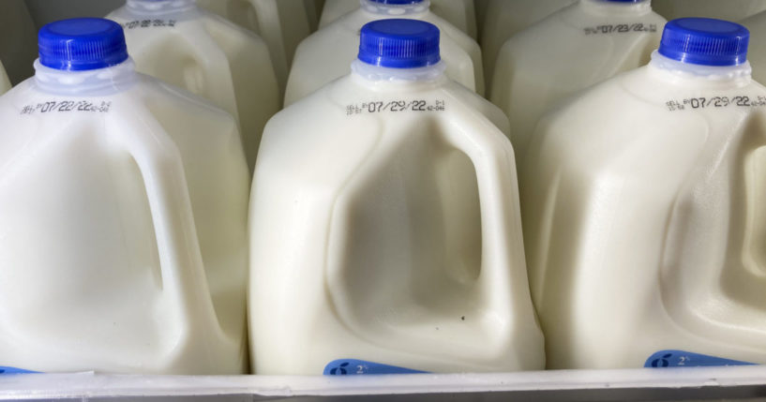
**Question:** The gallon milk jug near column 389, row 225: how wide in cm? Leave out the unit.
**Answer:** 13.1

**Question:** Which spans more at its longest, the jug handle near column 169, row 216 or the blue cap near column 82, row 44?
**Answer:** jug handle

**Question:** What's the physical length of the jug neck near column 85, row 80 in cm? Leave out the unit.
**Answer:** 4.9

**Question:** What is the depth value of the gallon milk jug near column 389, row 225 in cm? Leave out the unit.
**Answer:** 58.6

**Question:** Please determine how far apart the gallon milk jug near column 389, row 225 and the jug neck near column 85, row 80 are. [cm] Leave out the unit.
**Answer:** 16.1

